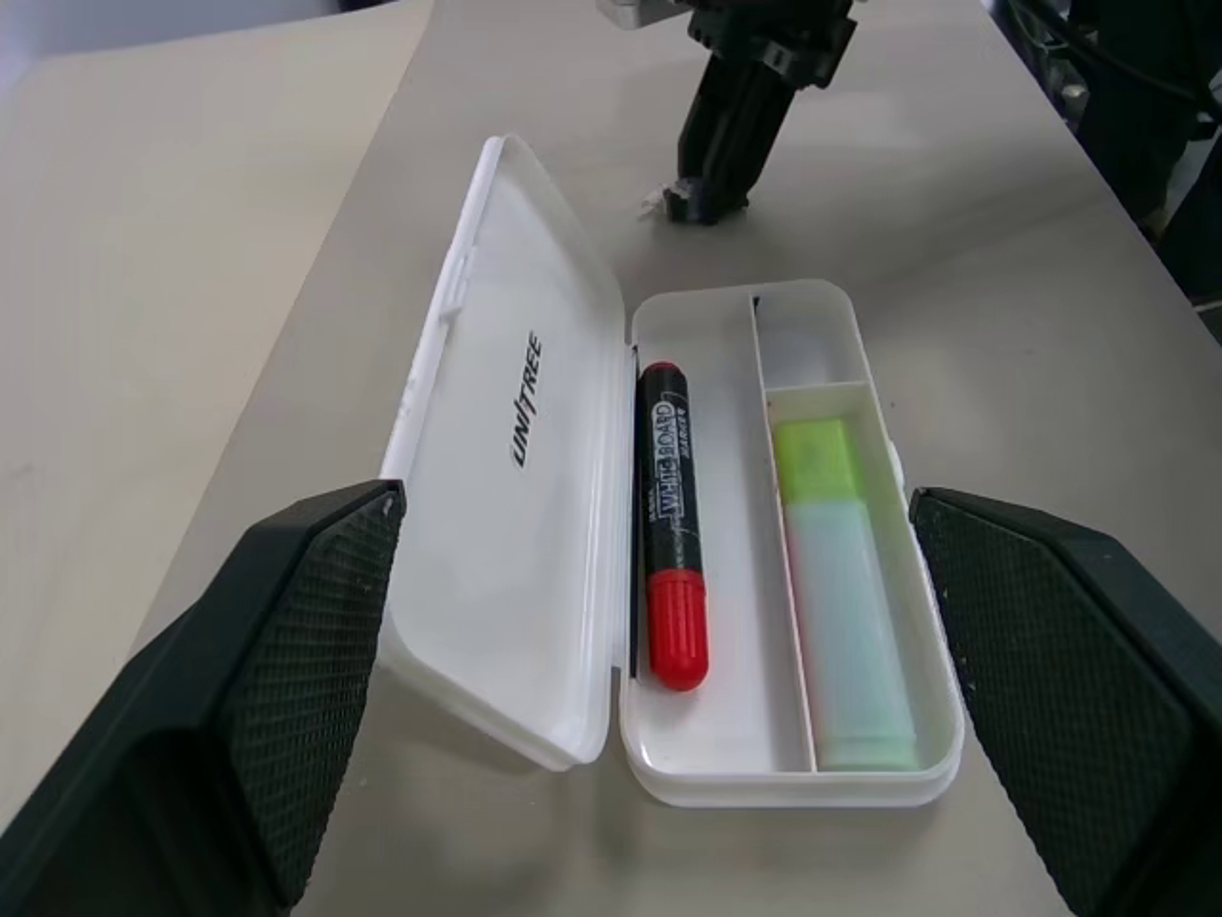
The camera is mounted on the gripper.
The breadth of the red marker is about 2 cm.
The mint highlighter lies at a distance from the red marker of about 5 cm.
